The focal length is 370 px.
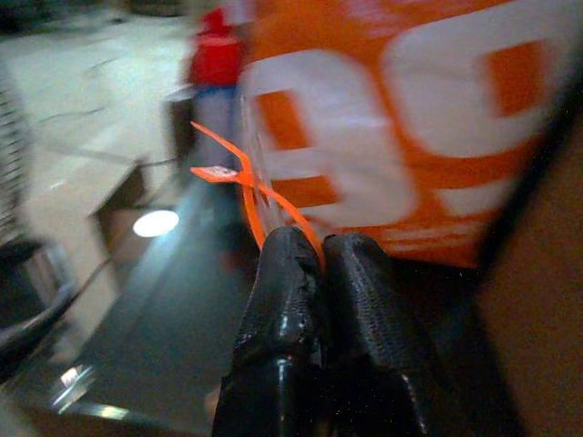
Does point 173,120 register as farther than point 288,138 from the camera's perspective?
Yes

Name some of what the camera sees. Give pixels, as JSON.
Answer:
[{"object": "thin orange strap", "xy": [251, 181]}]

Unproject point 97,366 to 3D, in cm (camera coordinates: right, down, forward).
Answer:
(-16.7, 13.4, 32.0)

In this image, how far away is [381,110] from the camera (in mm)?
292

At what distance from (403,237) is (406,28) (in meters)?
0.186

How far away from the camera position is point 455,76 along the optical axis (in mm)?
266

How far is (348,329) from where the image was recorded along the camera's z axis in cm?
6.3

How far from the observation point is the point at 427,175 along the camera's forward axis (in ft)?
1.033

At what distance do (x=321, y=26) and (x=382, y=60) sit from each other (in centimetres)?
5.3

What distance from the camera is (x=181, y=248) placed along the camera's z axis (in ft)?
1.437

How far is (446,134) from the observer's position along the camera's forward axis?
29.1cm

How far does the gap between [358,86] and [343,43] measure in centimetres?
3.4

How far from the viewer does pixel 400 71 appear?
27.3cm

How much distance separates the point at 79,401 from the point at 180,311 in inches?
4.25

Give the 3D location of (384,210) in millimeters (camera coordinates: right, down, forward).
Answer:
(91, -3, 343)

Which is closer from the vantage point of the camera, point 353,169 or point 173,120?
point 353,169

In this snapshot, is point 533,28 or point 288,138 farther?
point 288,138

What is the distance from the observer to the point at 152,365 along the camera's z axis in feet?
1.053
